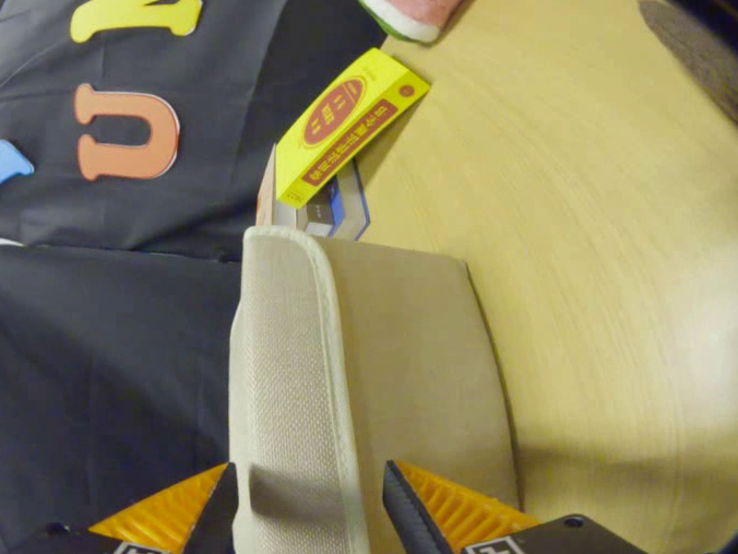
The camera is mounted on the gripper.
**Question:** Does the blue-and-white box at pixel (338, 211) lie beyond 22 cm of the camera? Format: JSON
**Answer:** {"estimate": true}

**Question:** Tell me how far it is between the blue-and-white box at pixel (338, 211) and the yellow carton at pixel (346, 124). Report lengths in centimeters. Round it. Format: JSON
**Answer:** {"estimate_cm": 14}

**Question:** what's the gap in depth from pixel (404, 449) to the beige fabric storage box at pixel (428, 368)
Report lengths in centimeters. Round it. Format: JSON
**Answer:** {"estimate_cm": 4}

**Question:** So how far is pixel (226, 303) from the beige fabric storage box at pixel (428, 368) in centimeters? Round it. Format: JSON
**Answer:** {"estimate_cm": 89}

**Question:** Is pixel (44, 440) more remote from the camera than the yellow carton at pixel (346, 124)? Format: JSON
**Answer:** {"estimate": true}

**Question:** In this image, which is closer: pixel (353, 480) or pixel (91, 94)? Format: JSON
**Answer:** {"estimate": "pixel (353, 480)"}

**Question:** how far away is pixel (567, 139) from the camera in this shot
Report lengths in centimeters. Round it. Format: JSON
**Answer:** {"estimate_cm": 21}

